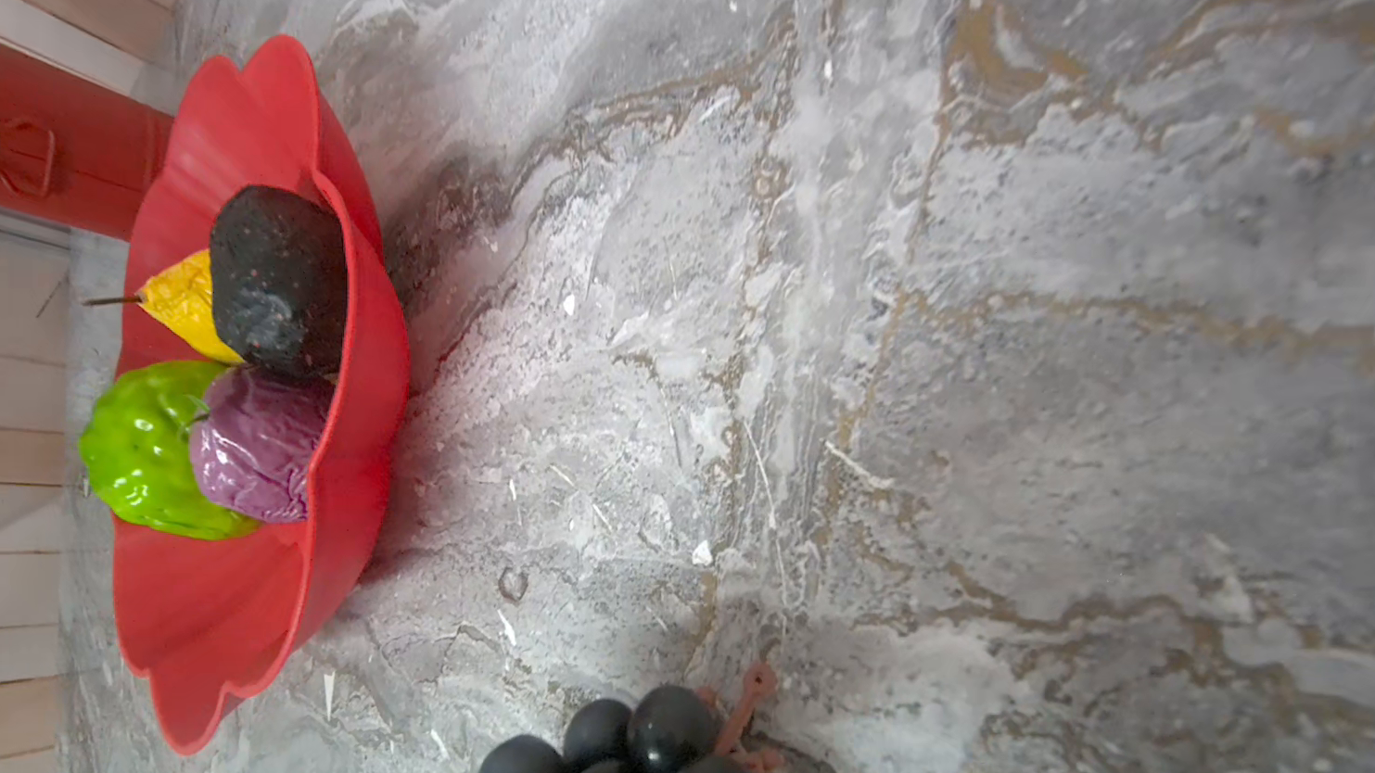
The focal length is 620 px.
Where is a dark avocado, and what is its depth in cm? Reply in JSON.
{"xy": [278, 235], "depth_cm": 21.4}
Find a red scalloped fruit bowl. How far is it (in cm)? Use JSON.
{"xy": [216, 606], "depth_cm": 28.8}
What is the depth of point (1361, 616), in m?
0.090
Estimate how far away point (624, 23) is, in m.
0.185
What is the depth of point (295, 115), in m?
0.231
